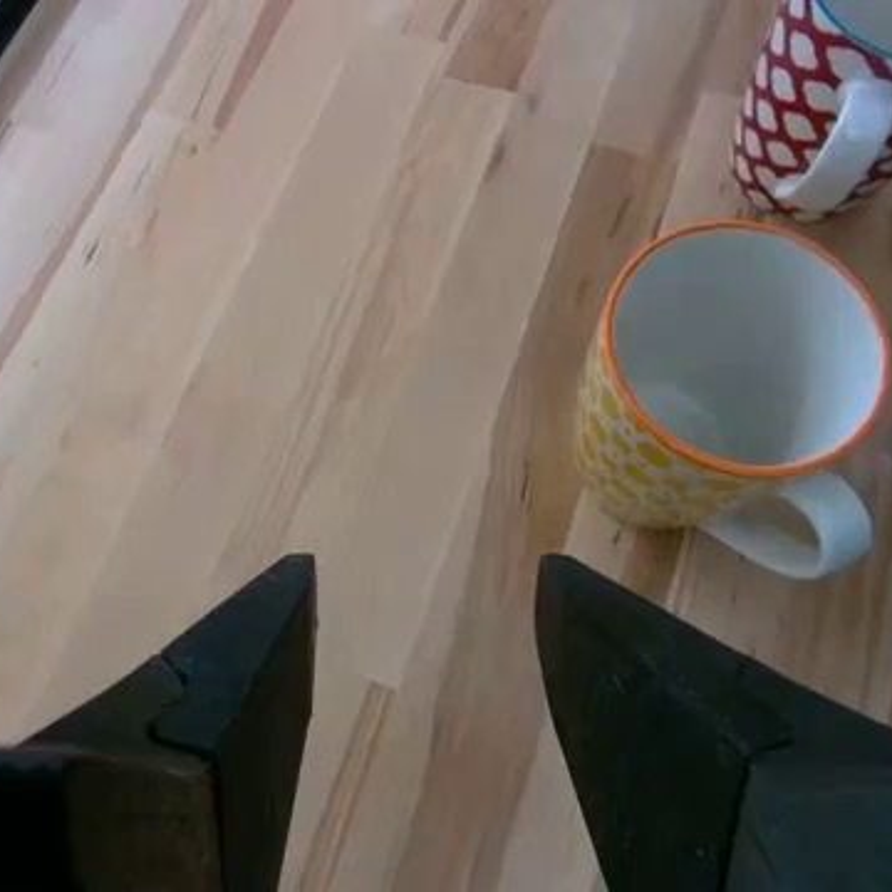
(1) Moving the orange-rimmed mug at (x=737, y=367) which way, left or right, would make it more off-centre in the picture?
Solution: Right
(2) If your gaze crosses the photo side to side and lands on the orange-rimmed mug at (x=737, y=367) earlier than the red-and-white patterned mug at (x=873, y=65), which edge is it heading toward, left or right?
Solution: Right
